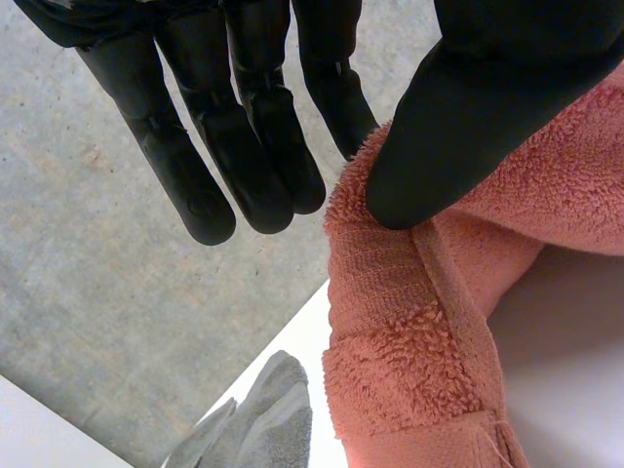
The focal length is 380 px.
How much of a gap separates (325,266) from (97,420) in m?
0.441

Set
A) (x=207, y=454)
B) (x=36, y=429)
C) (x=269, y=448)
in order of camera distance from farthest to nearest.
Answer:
1. (x=36, y=429)
2. (x=207, y=454)
3. (x=269, y=448)

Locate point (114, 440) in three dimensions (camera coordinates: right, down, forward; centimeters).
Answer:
(-31.7, 32.5, 60.7)

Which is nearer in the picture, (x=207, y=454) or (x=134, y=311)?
(x=207, y=454)

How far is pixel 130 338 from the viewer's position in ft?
1.984

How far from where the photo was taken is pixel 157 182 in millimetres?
603

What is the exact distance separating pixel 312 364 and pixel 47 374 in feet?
1.375

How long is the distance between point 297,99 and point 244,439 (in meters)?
0.516

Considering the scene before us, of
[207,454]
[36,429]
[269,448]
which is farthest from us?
[36,429]

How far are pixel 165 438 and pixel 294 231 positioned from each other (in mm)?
405

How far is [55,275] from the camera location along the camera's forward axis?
572 mm

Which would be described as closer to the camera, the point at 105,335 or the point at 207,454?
the point at 207,454

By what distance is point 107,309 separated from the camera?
594 millimetres

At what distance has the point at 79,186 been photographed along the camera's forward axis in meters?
0.574

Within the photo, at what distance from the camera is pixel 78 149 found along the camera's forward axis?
0.571 metres

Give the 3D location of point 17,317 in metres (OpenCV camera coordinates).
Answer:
(-0.439, 0.119, 0.562)

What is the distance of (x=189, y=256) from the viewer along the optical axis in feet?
2.039

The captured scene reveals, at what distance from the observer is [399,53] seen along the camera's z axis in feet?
2.283

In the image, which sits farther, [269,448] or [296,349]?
[296,349]

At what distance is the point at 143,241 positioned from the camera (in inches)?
23.70

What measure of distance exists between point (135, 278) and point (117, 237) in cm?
6.9

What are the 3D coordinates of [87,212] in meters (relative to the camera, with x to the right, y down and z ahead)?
(-0.344, -0.039, 0.579)

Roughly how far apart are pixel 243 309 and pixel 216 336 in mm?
62
